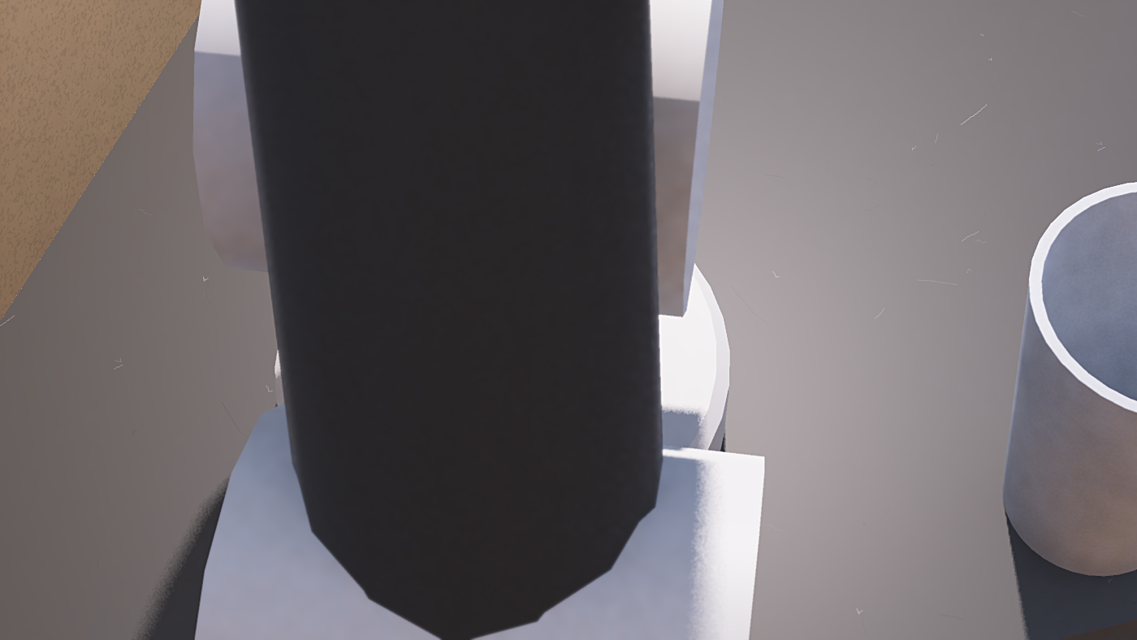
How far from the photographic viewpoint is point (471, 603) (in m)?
0.379

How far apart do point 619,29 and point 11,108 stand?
0.292 metres

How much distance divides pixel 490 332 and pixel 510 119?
41 mm

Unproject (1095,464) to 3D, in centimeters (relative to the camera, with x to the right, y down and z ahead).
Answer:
(13.5, 3.7, 49.8)

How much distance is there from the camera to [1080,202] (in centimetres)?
50.0

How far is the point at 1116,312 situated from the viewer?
540 millimetres

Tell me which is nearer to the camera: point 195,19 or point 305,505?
point 305,505

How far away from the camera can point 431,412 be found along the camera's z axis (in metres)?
0.360

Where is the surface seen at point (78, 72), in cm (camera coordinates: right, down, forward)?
(-15.5, -7.8, 61.3)

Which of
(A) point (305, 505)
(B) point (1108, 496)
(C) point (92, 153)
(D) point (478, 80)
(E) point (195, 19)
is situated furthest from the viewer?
(E) point (195, 19)

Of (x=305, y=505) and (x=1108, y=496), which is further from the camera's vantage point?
(x=1108, y=496)

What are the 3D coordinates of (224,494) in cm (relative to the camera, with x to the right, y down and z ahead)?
(-10.2, 5.2, 57.7)

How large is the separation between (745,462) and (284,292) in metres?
0.112

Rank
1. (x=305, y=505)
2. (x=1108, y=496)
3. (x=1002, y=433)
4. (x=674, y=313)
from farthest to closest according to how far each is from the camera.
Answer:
(x=1002, y=433)
(x=1108, y=496)
(x=674, y=313)
(x=305, y=505)

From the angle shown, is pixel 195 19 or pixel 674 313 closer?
pixel 674 313

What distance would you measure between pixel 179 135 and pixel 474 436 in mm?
322

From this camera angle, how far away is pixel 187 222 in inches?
24.89

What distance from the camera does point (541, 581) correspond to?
379 mm

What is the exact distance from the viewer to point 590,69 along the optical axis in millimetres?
342

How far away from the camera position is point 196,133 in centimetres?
42.3

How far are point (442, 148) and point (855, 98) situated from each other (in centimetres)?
34.3

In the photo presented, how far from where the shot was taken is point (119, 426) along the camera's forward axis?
1.936 ft

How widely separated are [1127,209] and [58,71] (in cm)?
32.1
